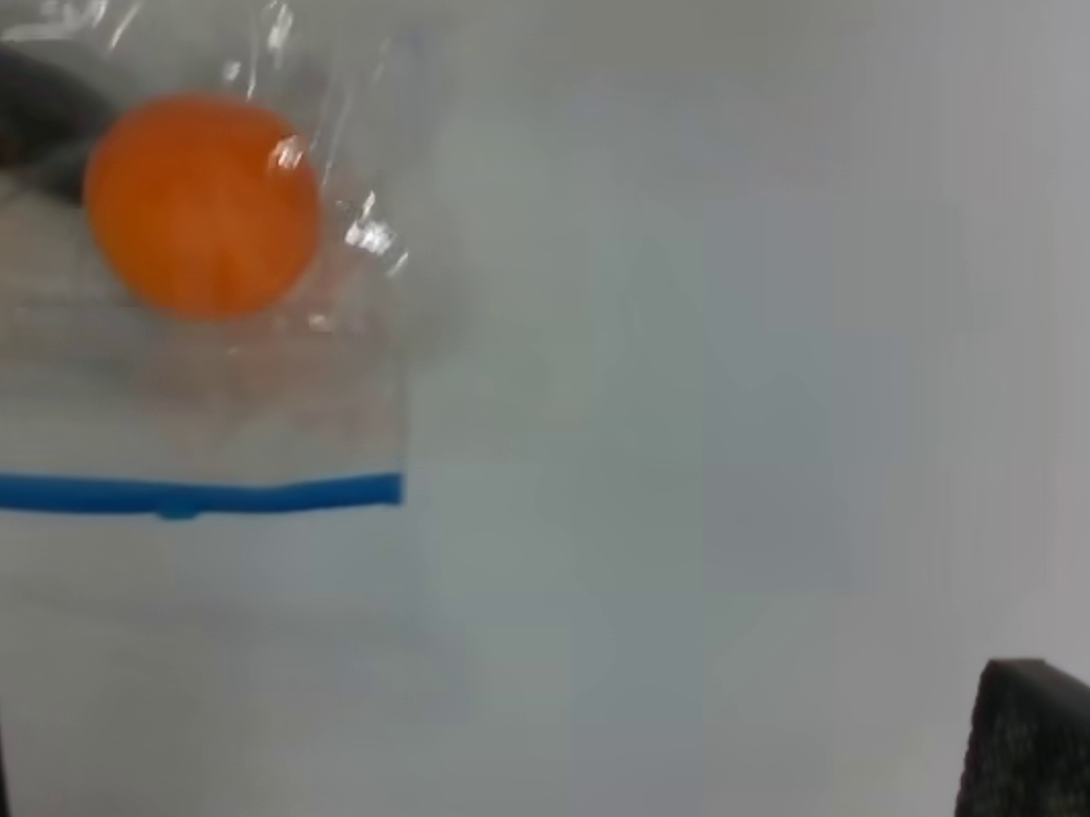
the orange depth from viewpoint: 40.7 centimeters
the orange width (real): 7.8 centimeters
